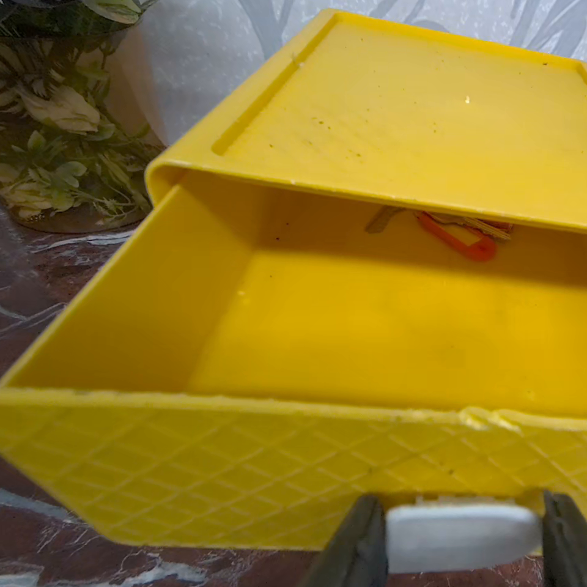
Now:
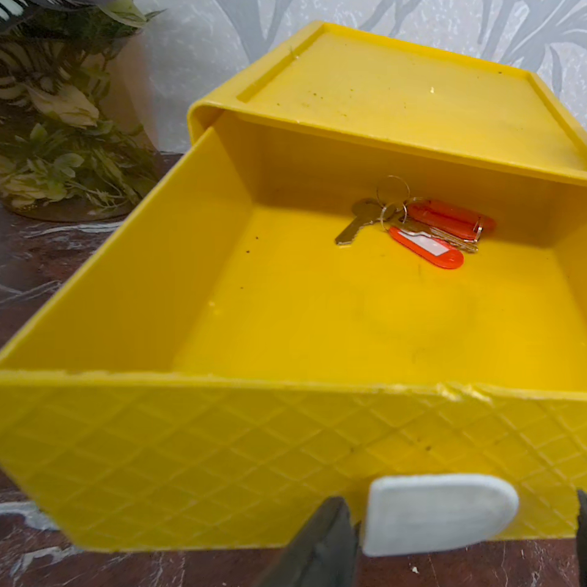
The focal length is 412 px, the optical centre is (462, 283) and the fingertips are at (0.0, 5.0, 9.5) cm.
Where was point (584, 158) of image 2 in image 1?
out of view
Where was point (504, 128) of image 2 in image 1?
[560, 153]
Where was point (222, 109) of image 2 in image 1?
[188, 169]
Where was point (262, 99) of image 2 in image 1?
[250, 140]
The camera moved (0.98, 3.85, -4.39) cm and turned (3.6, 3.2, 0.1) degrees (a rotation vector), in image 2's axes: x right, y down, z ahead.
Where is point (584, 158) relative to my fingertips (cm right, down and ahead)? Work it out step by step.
Same point in image 1: out of view, so can't triangulate
Estimated depth ≈ 21.3 cm
Right of the camera ≈ 6.3 cm
Down from the camera ≈ -6.1 cm
Offset = (right, down, depth) − fingertips = (6.3, -6.1, 21.3) − (0.0, 5.0, 9.5) = (6.3, -11.1, 11.8) cm
Between the fingers? no
